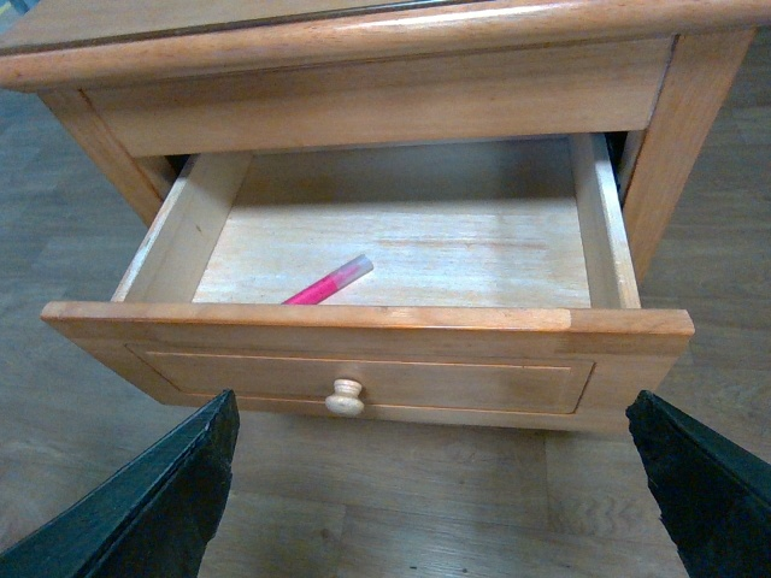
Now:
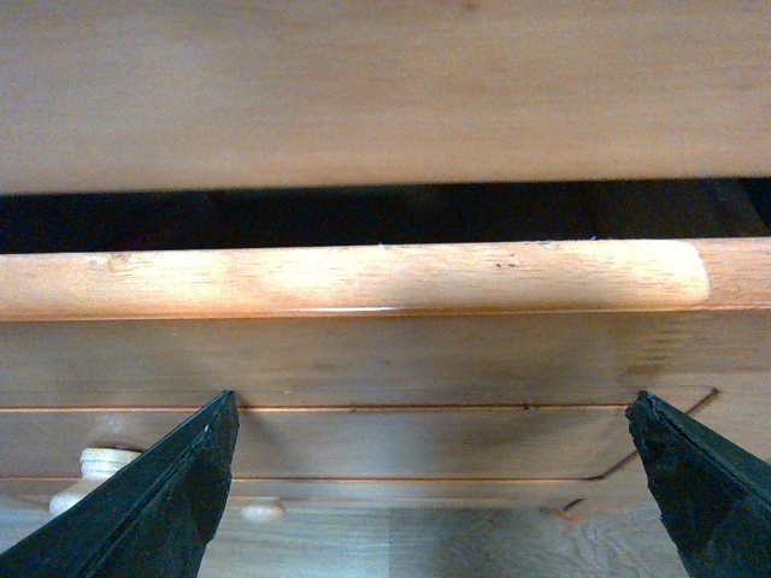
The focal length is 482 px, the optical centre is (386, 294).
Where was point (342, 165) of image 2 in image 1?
[462, 131]
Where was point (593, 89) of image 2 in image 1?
[522, 111]
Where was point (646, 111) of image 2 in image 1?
[535, 116]
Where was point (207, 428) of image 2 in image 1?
on the gripper
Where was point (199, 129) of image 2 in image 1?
[429, 122]
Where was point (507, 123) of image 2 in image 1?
[503, 119]
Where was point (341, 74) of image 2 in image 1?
[465, 109]
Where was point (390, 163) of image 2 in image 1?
[474, 130]
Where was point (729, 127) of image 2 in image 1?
[557, 119]
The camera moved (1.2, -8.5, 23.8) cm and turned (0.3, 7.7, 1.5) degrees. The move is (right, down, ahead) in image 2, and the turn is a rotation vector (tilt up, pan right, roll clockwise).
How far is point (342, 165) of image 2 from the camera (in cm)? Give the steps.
Match in image 1: (462, 131)
Lens distortion: small
Without the rotation = (462, 131) rotated by (-0.3, -7.7, -1.5) degrees = (392, 135)
Disparity in x = 392 - 342 = 50 px
Pixels from centre = 392 - 386 = 6 px
Depth = (focal length × move right - pixels from centre × move ahead) / disparity = (482 × 1.2 - 6 × 23.8) / 50 = (578.4 - 142.8) / 50 = 435.6 / 50 = 8.7 cm
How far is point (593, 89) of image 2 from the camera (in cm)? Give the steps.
Match in image 1: (522, 111)
Lens distortion: small
Without the rotation = (522, 111) rotated by (-0.3, -7.7, -1.5) degrees = (449, 116)
Disparity in x = 449 - 593 = -144 px
Pixels from centre = 449 - 386 = 63 px
Depth = (focal length × move right - pixels from centre × move ahead) / disparity = (482 × 1.2 - 63 × 23.8) / (-144) = (578.4 - 1499.4) / (-144) = -921 / (-144) = 6.4 cm
